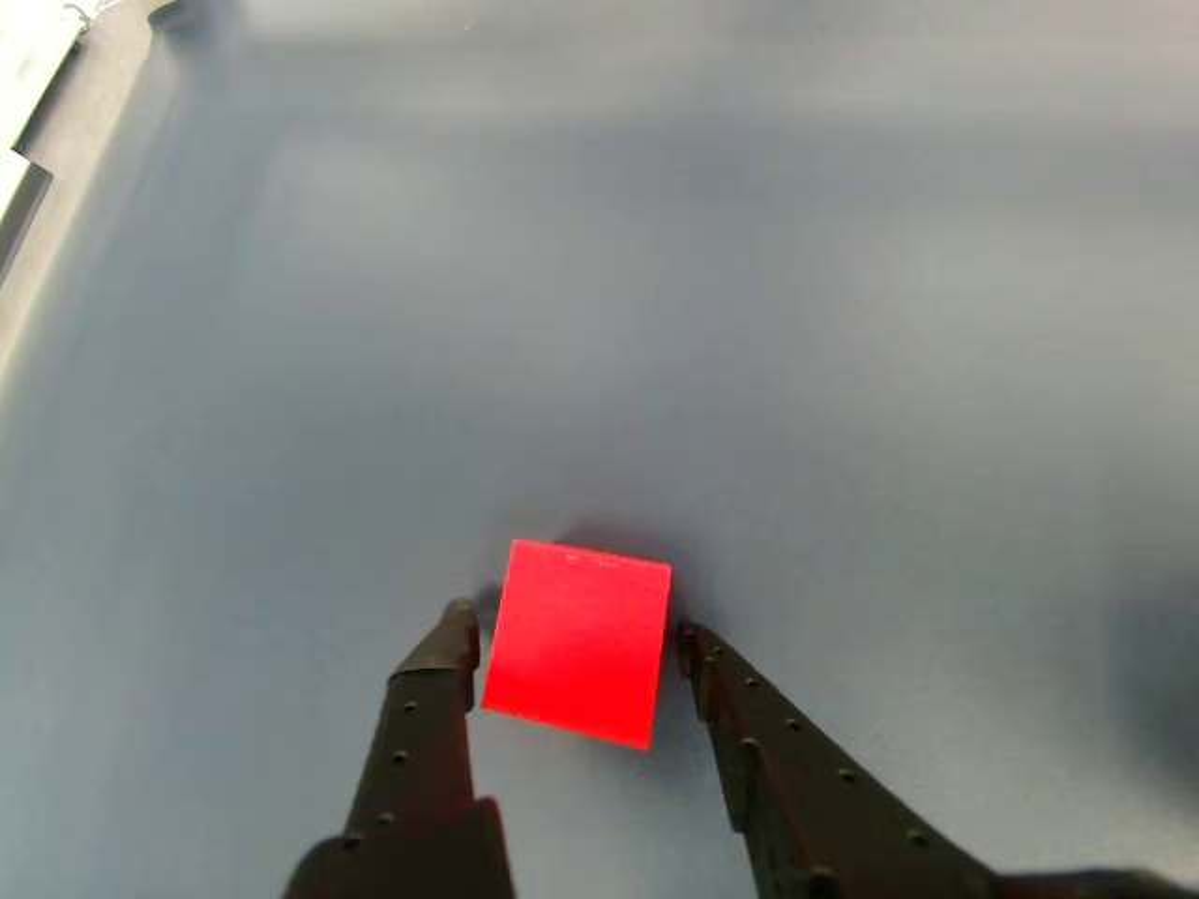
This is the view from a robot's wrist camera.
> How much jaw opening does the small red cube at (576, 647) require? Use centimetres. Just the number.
3.8
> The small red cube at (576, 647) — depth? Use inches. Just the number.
4.2
